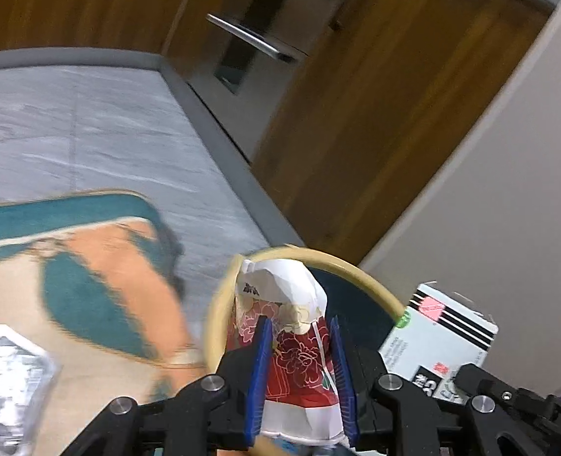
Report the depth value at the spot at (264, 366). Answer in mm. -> 91 mm.
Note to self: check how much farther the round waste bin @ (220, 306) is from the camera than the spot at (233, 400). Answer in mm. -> 166 mm.
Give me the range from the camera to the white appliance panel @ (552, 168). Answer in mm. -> 213 mm.
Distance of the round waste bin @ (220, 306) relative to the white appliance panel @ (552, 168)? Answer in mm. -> 352 mm.
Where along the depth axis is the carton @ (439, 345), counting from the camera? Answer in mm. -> 171 mm.
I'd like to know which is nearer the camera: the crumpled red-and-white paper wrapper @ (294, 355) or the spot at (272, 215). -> The crumpled red-and-white paper wrapper @ (294, 355).
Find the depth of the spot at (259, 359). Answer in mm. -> 89 mm.
